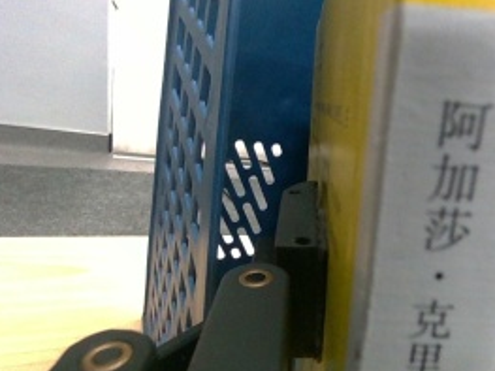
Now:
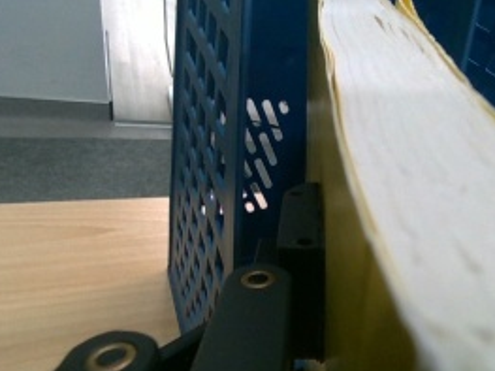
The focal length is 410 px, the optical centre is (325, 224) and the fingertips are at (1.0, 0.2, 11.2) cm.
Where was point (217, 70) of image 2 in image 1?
[198, 109]
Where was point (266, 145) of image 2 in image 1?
[256, 189]
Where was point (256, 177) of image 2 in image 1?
[244, 222]
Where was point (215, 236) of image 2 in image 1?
[187, 293]
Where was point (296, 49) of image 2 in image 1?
[295, 89]
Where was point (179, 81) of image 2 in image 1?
[164, 120]
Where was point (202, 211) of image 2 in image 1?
[177, 262]
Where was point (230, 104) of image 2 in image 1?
[209, 146]
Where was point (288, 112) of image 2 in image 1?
[281, 154]
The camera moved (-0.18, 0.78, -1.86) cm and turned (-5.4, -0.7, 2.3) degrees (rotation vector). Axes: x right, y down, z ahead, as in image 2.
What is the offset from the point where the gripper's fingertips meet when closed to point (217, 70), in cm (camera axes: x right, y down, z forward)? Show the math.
In image 1: (198, 109)
Lens distortion: small
Corrected for the turn = (198, 109) rotated by (5.4, 0.7, -2.3) degrees = (194, 72)
Shift in x = 194 - 217 = -23 px
Pixels from centre = 194 - 325 = -131 px
Depth = (focal length * move right - pixels from centre * move ahead) / shift = (410 * (-0.18) - (-131) * (-1.86)) / (-23) = (-73.8 - 243.66) / (-23) = -317.46 / (-23) = 13.8 cm
Right of the camera = (x - centre x) * depth / focal length = (217 - 325) * 13.8 / 410 = -3.6 cm
Down from the camera = (y - centre y) * depth / focal length = (70 - 224) * 13.8 / 410 = -5.2 cm
From the fingertips = (right, down, depth) - fingertips = (-3.6, -5.2, 13.8) - (1.0, 0.2, 11.2) = (-4.6, -5.4, 2.6) cm
Would closing now pinch that exact spot? no
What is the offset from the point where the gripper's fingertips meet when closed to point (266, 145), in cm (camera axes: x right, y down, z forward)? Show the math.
In image 1: (256, 189)
Lens distortion: small
Corrected for the turn = (256, 189) rotated by (5.4, 0.7, -2.3) degrees = (258, 153)
Shift in x = 258 - 266 = -8 px, too small to triangulate
Depth ≈ 26.0 cm
Right of the camera = (x - centre x) * depth / focal length = (266 - 325) * 26.0 / 410 = -3.7 cm
Down from the camera = (y - centre y) * depth / focal length = (145 - 224) * 26.0 / 410 = -5.0 cm
From the fingertips = (right, down, depth) - fingertips = (-3.7, -5.0, 26.0) - (1.0, 0.2, 11.2) = (-4.7, -5.2, 14.8) cm
Would closing now pinch that exact spot? no
